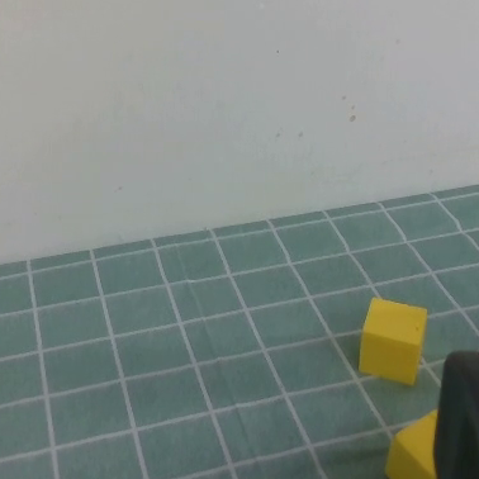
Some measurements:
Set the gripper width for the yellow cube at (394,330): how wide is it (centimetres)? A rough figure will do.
4 centimetres.
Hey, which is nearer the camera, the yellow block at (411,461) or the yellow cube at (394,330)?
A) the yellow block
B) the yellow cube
A
